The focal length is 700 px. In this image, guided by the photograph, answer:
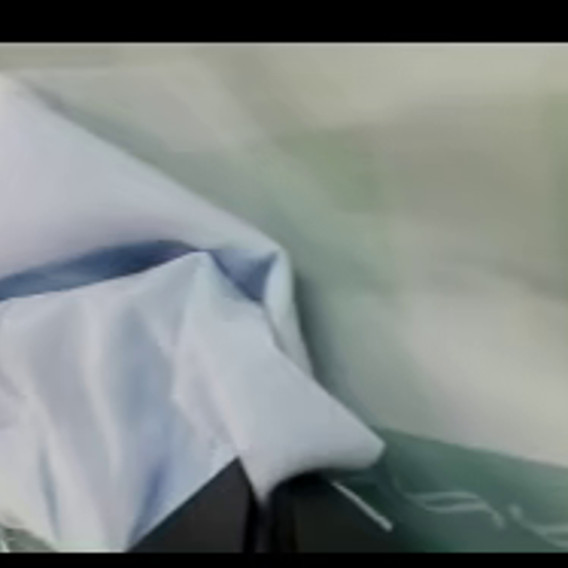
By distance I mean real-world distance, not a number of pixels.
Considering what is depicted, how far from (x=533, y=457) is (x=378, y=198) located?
72 millimetres

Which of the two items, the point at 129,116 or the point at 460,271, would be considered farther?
the point at 129,116

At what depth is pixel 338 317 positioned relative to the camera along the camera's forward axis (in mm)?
190

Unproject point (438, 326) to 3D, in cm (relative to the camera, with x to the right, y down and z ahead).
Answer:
(3.8, 1.0, 17.1)

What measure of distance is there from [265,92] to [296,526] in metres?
0.102

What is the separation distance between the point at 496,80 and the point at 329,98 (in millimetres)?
39

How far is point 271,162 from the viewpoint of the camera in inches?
7.20

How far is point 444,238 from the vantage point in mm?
160

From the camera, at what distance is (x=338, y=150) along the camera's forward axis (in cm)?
16.8

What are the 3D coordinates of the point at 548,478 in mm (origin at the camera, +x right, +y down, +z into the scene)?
(63, 47, 167)

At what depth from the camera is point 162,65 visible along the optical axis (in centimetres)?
19.4

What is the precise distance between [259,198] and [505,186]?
0.068m

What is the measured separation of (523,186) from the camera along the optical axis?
0.473 feet

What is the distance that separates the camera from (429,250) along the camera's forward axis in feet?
0.538

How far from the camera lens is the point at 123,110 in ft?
0.700

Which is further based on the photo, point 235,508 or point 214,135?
point 214,135

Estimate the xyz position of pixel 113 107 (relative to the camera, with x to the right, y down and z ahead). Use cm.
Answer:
(-5.2, -5.4, 21.6)

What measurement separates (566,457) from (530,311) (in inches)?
1.45

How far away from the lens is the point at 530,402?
0.536 feet

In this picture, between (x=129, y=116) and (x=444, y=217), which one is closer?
(x=444, y=217)
